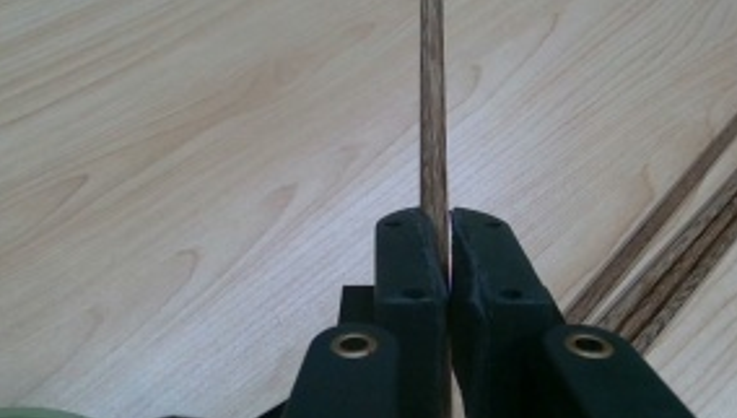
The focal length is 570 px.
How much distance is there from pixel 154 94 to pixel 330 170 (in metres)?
0.097

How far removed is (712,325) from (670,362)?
0.026 meters

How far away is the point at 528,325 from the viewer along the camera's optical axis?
0.076 meters

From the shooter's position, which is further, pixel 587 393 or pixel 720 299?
pixel 720 299

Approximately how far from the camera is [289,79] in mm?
284

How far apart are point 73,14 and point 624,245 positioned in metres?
0.299

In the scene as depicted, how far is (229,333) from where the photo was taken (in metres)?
0.216

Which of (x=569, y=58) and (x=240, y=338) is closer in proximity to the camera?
(x=240, y=338)

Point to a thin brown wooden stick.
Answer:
(429,68)

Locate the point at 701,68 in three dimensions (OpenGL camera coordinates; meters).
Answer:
(0.177, 0.074, -0.295)

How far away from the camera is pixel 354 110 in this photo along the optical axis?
27.5 centimetres

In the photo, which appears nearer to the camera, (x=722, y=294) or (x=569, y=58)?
(x=722, y=294)

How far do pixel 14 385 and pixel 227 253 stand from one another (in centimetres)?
8.9

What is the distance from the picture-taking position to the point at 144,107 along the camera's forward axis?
27.3 centimetres

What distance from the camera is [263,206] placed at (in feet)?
0.805

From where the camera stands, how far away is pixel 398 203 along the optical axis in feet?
0.815

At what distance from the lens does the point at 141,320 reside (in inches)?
8.59

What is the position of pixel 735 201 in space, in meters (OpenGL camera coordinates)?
(0.163, 0.003, -0.245)
